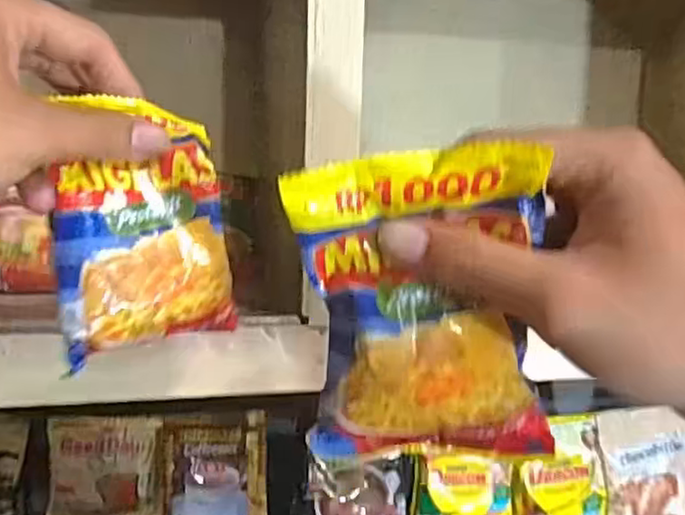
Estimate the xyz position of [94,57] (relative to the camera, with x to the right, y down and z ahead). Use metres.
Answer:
(-0.102, -0.083, 0.276)

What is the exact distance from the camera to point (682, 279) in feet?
0.646

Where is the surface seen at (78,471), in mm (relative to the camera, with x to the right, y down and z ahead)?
(-199, 161, 504)

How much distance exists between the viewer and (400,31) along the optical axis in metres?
0.650

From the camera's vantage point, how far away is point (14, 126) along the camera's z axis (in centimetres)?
23.4

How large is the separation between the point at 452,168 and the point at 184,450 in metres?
0.366

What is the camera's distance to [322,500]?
51.3 centimetres

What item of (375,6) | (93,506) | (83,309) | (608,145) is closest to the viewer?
(608,145)

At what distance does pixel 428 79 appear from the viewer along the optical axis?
66.5cm

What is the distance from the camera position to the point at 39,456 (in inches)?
19.65

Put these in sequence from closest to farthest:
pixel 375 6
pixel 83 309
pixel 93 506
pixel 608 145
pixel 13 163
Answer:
pixel 608 145 → pixel 13 163 → pixel 83 309 → pixel 93 506 → pixel 375 6

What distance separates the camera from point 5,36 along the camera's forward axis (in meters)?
0.236

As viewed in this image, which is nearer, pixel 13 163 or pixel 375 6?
pixel 13 163

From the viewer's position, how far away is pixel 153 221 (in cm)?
29.1

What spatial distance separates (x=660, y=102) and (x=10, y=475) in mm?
672

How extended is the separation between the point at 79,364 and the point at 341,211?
0.135 metres

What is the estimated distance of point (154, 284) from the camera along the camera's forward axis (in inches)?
11.25

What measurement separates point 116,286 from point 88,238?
2.3 centimetres

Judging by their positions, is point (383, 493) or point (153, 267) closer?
point (153, 267)

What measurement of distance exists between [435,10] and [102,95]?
440 mm

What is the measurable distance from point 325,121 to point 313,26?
51mm

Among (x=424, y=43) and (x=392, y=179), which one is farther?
(x=424, y=43)

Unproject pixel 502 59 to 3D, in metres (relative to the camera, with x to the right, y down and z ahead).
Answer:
(0.157, -0.194, 0.656)
